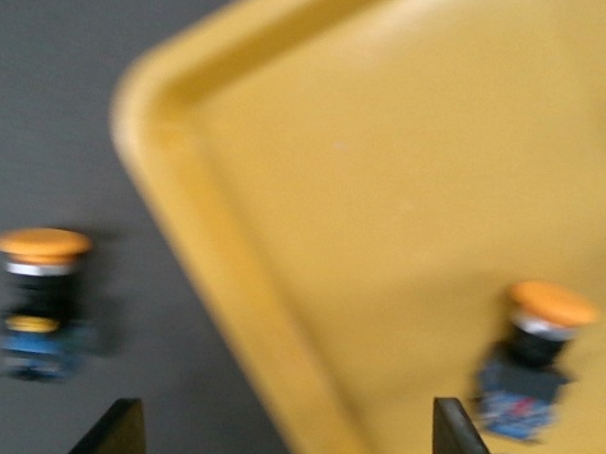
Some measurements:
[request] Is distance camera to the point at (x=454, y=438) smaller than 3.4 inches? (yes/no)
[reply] no
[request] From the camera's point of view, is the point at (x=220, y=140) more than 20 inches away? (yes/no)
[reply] no
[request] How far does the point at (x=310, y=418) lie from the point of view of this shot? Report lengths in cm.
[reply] 25.8 centimeters
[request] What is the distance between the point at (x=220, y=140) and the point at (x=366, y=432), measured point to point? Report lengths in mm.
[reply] 187 millimeters
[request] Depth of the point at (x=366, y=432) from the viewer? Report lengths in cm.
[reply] 28.6 centimeters
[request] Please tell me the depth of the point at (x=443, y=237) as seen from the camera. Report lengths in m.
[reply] 0.261 meters
